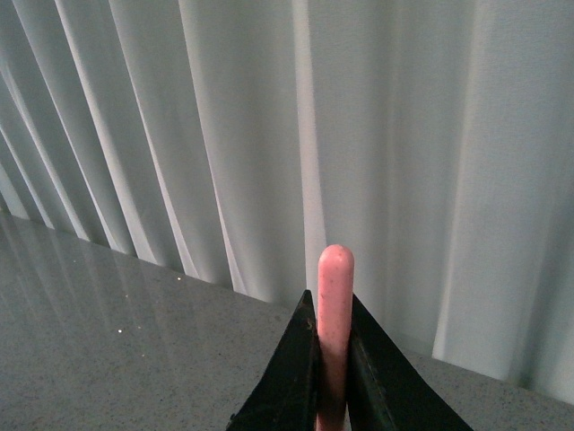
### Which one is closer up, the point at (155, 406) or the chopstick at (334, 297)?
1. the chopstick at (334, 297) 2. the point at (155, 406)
1

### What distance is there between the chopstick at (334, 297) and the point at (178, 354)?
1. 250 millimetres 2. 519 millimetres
2

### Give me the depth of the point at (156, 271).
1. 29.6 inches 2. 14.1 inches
1

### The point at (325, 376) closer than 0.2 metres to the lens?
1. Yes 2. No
1

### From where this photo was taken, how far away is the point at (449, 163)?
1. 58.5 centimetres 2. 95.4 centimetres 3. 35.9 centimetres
3

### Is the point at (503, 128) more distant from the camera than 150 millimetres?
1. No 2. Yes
2

